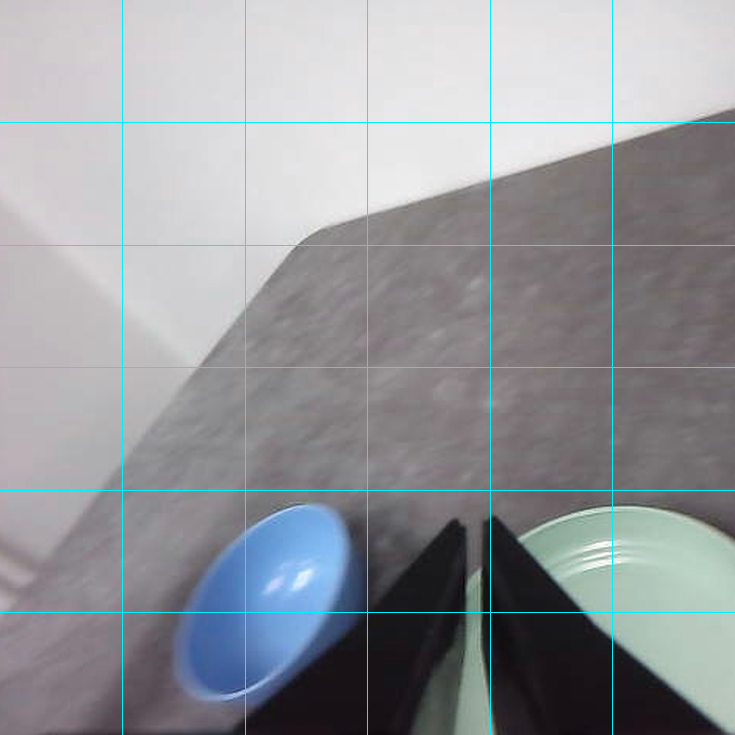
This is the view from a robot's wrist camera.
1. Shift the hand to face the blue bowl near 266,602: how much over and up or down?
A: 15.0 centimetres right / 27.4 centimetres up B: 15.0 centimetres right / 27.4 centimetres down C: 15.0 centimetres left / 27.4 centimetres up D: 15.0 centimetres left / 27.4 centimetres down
D
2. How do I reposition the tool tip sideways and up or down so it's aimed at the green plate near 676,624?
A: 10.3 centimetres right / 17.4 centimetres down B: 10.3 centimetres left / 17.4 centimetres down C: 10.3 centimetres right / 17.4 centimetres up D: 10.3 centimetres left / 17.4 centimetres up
A
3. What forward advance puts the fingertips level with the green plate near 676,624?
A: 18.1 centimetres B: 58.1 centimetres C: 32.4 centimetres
A
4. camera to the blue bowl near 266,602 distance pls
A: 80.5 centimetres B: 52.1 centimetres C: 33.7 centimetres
B
